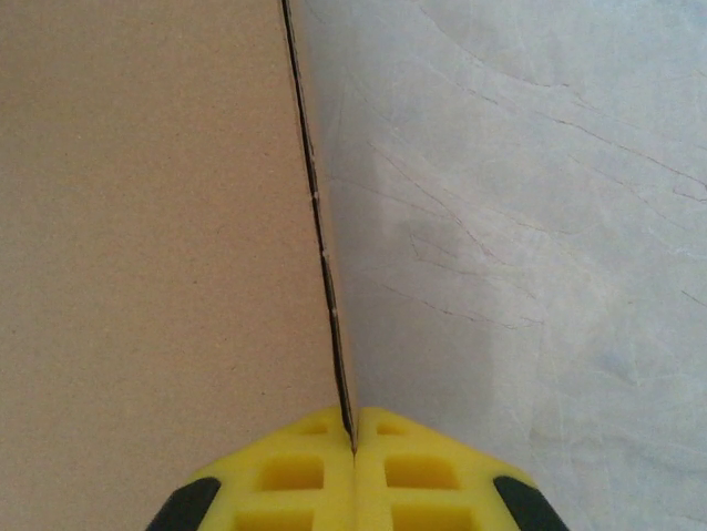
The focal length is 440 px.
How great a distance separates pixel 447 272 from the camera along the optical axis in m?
0.146

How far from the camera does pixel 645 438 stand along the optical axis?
0.139m

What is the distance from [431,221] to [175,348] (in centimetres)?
9.7

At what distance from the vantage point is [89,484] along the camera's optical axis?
15.6 cm

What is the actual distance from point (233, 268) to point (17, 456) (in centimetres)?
11.2

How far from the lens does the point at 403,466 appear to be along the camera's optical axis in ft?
0.235

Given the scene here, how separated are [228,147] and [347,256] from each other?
0.054m

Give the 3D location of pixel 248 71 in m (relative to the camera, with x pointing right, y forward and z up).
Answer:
(-0.035, 0.146, 0.065)

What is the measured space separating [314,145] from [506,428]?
0.375 ft

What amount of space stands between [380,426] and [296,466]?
0.018 meters

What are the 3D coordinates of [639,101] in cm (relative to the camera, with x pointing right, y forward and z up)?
(9.0, 13.6, 5.1)

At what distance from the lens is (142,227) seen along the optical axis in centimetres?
14.9

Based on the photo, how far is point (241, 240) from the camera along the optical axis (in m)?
0.145

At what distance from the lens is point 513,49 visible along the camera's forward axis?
14.0 centimetres

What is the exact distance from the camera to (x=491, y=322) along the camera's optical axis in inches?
5.68

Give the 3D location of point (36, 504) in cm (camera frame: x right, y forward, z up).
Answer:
(-11.9, 16.0, -9.0)

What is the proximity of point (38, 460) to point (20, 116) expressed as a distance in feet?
0.419

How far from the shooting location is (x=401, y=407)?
14.9 cm
